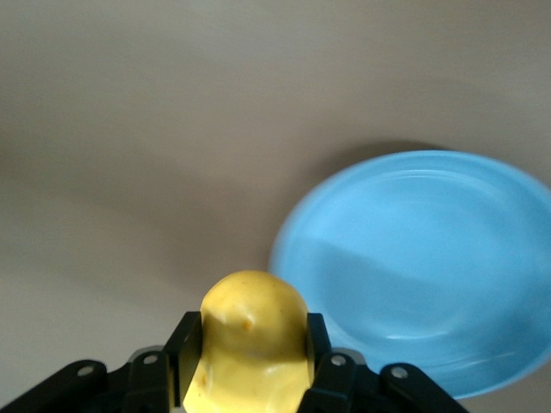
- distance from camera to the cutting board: Not found.
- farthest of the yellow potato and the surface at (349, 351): The yellow potato.
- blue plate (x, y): (432, 268)
